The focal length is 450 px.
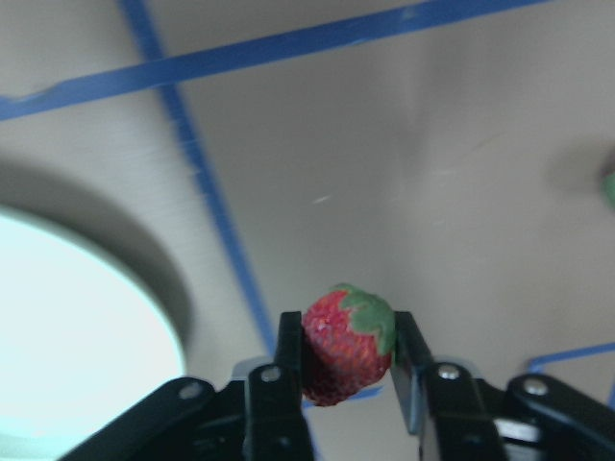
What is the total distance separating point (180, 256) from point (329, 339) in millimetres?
121

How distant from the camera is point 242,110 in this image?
7.33 inches

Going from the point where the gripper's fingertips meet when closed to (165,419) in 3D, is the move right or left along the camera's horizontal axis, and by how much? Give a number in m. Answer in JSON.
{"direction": "left", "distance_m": 0.043}

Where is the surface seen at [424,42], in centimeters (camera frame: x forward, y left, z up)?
(17.7, -4.3, 7.4)

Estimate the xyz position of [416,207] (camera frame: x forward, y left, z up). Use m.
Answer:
(0.222, -0.050, 0.011)

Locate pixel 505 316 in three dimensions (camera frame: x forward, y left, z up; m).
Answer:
(0.276, -0.118, -0.053)

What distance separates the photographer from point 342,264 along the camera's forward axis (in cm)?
24.0

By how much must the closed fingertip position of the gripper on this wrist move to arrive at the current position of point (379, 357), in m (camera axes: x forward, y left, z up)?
(-0.029, -0.007, 0.001)

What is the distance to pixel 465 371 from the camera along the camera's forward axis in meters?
0.110

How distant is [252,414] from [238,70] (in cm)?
13.3

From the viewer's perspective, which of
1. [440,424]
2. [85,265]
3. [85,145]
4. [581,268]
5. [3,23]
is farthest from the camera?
[581,268]

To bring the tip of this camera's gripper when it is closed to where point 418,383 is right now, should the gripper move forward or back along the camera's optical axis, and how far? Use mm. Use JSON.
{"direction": "back", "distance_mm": 43}

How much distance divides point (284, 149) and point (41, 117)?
0.099 meters

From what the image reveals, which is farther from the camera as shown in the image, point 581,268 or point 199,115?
point 581,268

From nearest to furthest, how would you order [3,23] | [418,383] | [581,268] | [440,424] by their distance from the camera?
1. [440,424]
2. [418,383]
3. [3,23]
4. [581,268]

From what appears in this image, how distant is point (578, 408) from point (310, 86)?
0.142m

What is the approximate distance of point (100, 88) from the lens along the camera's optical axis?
0.577 feet

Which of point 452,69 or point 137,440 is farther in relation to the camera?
point 452,69

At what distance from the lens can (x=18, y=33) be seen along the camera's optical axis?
0.531 ft

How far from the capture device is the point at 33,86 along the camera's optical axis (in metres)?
0.173

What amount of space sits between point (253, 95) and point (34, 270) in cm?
13.7

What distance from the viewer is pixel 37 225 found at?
0.615 ft

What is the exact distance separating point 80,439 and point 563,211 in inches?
12.47

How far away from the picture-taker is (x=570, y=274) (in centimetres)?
25.9

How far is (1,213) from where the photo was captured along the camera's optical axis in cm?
18.4

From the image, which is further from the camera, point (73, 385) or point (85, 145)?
point (73, 385)

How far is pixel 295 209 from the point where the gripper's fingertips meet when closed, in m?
0.078
